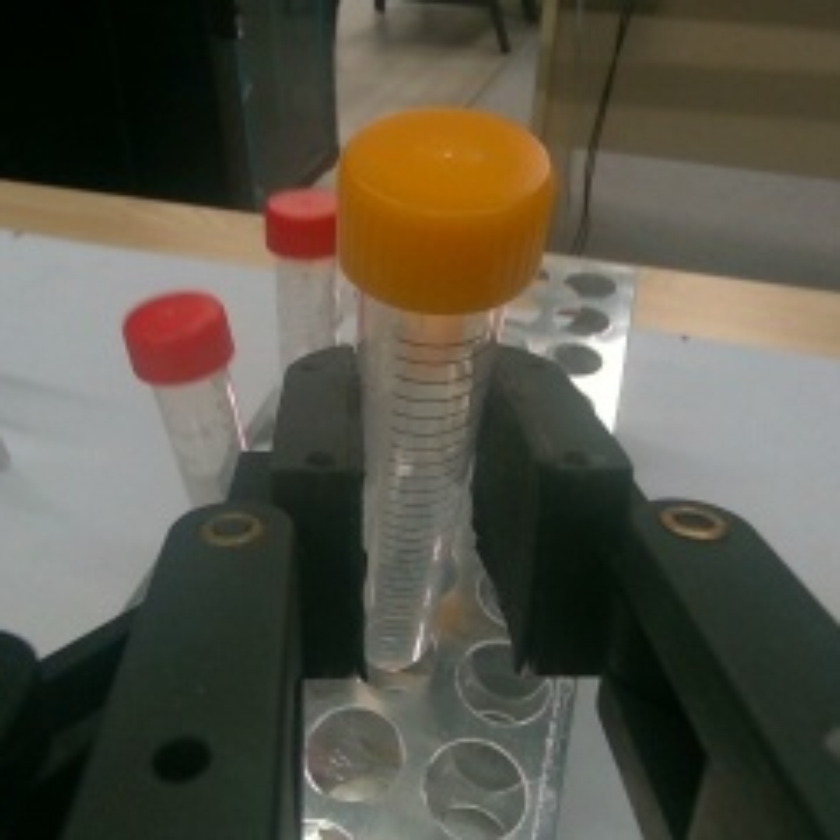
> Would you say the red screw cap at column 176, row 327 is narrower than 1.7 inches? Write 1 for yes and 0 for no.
1
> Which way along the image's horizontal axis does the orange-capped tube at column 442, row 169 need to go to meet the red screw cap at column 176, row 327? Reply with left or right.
left
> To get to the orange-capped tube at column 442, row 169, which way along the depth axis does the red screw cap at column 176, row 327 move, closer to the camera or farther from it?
closer
